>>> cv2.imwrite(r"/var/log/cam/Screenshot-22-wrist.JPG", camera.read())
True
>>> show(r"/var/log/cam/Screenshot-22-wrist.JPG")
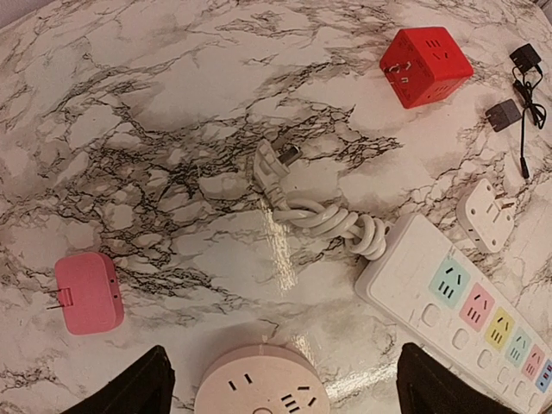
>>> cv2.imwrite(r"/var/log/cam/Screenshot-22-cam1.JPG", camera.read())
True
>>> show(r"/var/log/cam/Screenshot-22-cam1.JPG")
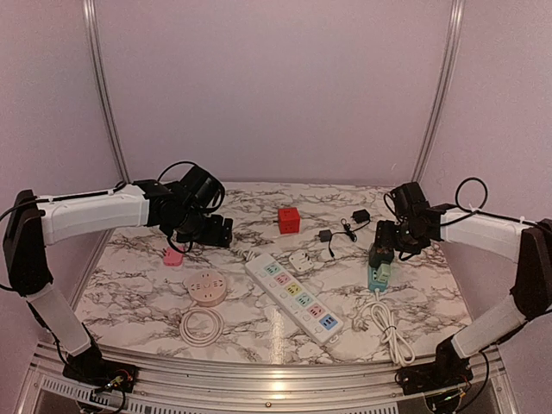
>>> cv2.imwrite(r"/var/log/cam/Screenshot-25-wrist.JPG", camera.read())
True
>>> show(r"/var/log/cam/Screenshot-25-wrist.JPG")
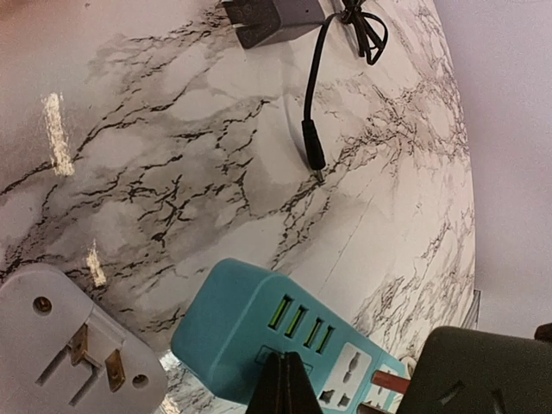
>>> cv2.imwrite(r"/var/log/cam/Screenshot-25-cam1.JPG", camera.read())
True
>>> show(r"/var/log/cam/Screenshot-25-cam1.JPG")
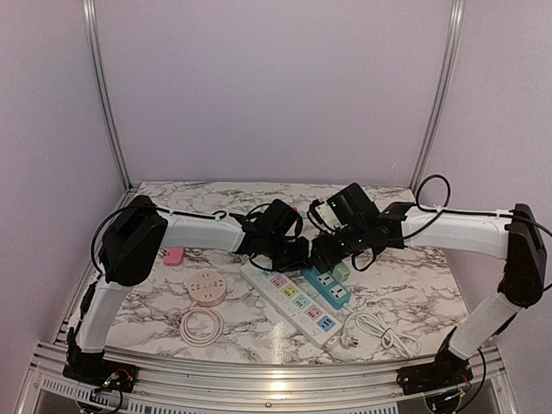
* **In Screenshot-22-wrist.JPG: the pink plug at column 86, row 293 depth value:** 189 millimetres.
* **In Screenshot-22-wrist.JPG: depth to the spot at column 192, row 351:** 206 millimetres.
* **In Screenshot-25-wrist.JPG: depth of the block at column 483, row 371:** 57 millimetres.
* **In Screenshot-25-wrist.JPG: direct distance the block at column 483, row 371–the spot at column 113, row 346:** 107 millimetres.
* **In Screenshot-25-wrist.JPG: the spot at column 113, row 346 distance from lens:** 73 millimetres.
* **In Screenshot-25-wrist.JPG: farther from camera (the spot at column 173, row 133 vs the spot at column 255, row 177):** The spot at column 255, row 177.
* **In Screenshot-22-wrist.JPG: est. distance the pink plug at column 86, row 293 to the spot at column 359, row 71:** 318 millimetres.
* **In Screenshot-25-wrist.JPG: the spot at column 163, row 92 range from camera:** 98 millimetres.
